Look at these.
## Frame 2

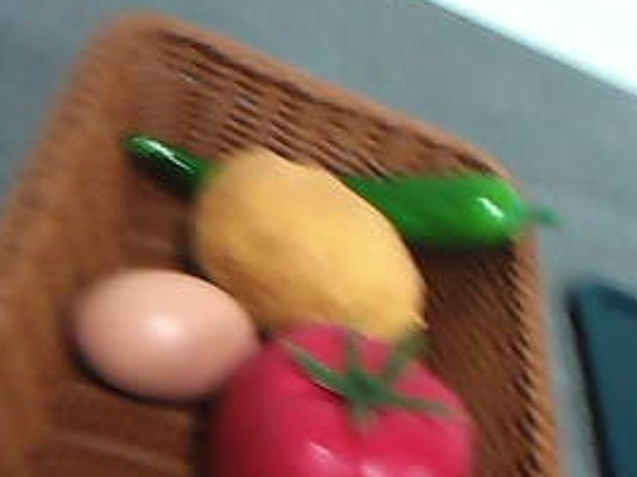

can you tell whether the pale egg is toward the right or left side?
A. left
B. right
A.
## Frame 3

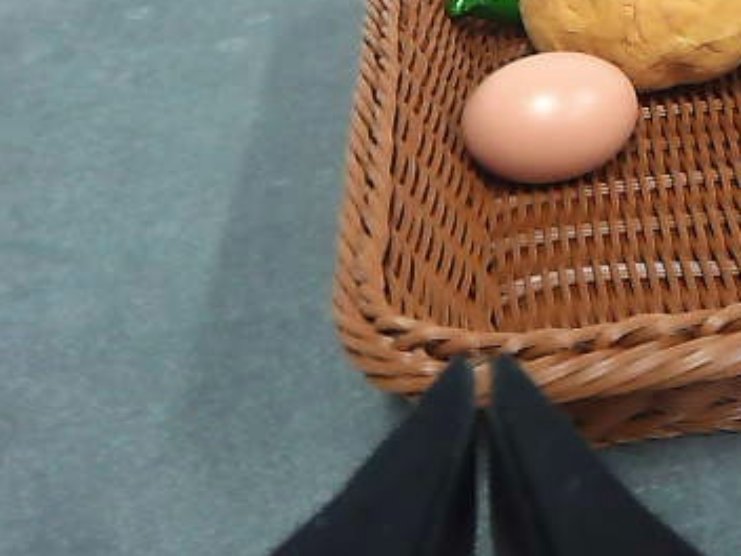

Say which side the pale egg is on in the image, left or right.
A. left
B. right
B.
